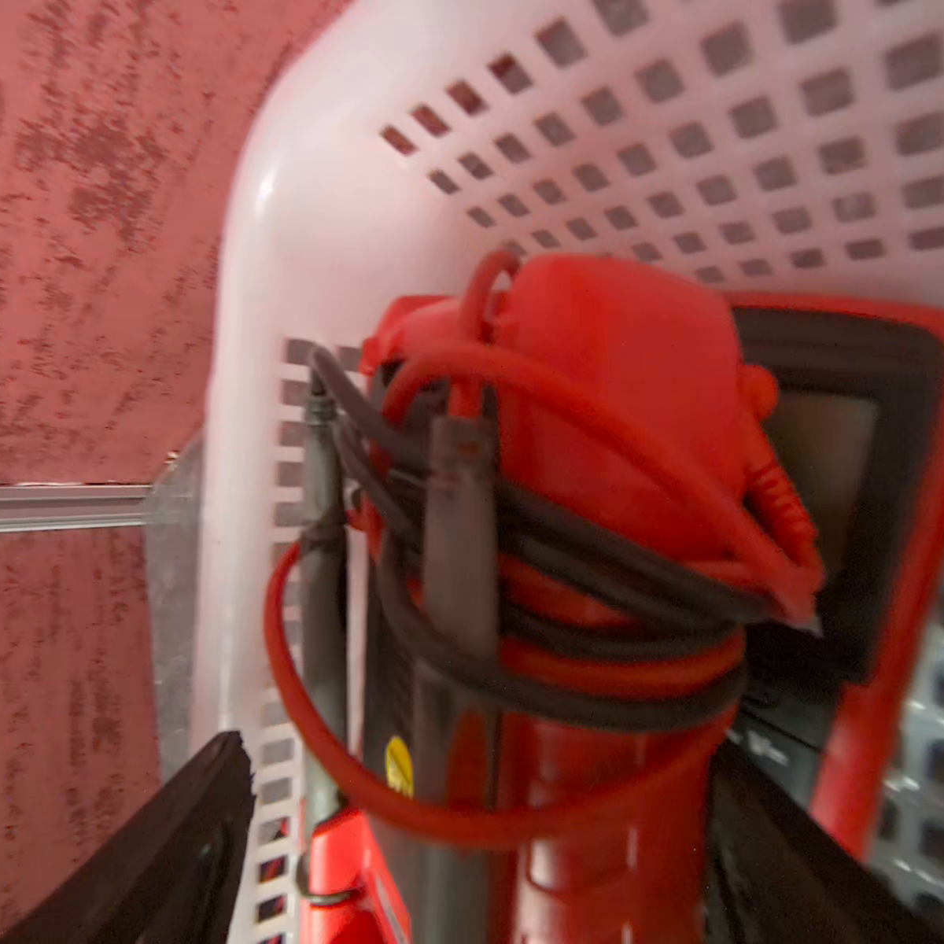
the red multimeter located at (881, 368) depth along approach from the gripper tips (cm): 3.1
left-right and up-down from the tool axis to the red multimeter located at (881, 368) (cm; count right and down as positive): 7.6, -5.9
